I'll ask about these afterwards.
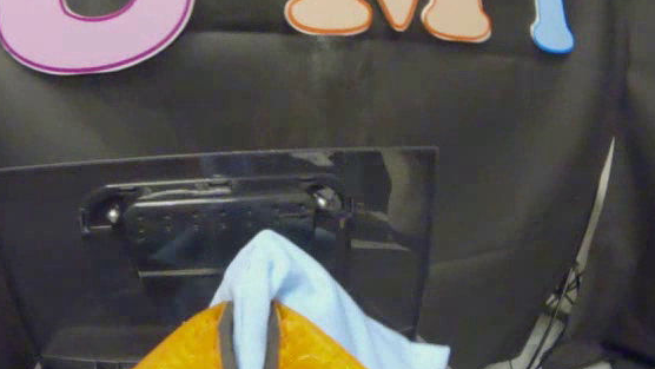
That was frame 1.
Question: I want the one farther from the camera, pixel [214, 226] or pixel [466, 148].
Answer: Pixel [466, 148]

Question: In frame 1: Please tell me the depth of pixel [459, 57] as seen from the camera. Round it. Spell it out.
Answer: Forty-nine centimetres

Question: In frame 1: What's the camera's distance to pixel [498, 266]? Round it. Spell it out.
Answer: Sixty-five centimetres

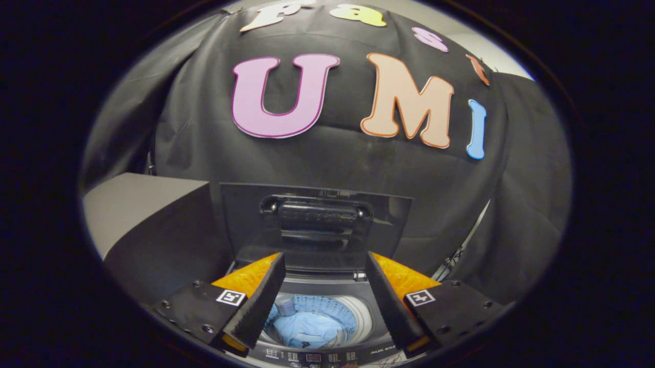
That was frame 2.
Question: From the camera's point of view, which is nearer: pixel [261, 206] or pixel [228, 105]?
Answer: Pixel [261, 206]

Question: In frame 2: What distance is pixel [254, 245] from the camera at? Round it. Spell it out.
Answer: Thirty-one centimetres

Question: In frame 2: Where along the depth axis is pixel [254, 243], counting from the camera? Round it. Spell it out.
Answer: Thirty centimetres

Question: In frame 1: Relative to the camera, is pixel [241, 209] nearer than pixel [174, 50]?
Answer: Yep

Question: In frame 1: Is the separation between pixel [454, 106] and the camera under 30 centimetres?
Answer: Nope

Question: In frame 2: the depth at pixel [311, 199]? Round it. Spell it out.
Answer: Twenty-seven centimetres

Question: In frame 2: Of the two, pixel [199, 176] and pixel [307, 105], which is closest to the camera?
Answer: Pixel [307, 105]

